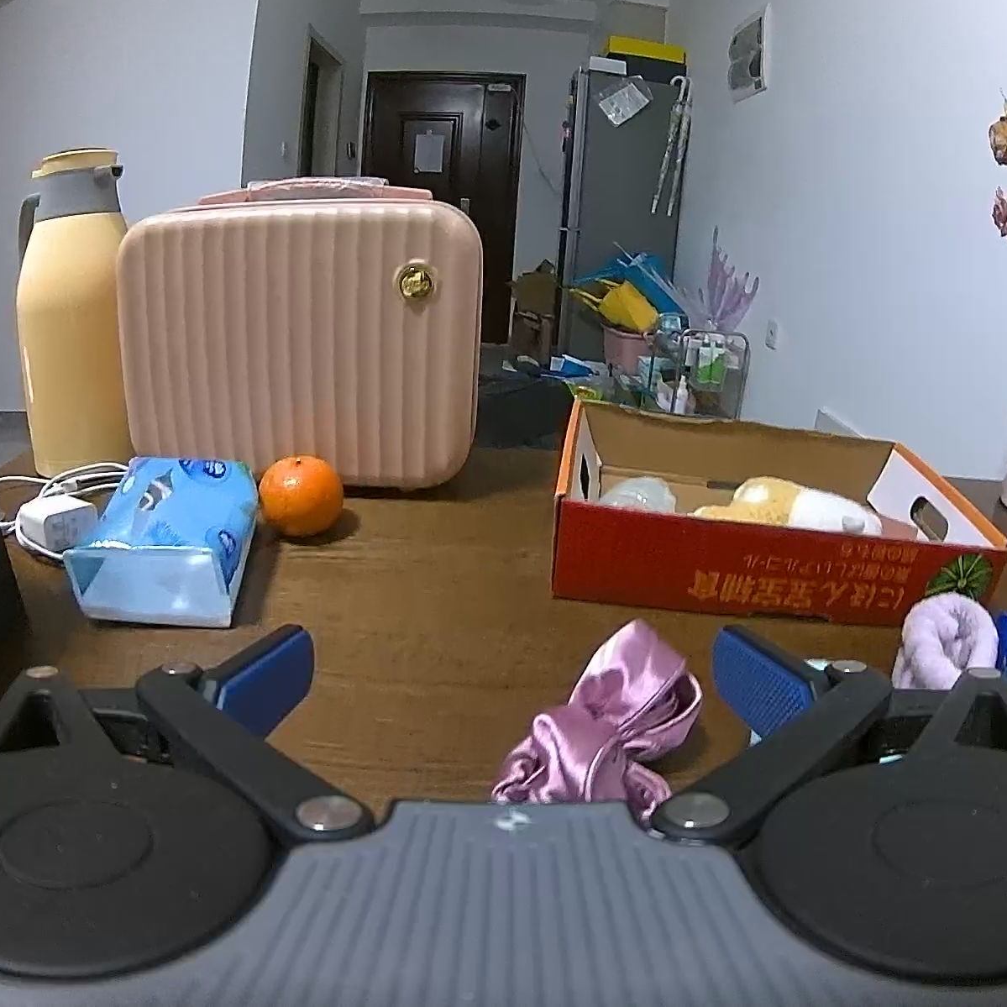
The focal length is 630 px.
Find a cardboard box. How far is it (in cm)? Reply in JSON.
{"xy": [627, 558], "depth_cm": 37.3}
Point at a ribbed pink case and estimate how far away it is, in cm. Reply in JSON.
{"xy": [273, 338], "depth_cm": 44.7}
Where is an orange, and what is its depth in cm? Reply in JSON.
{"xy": [301, 489], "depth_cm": 42.2}
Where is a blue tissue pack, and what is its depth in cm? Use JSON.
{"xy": [165, 553], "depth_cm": 30.9}
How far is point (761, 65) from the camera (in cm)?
172.7
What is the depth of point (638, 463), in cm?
58.5
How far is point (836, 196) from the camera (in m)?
1.410
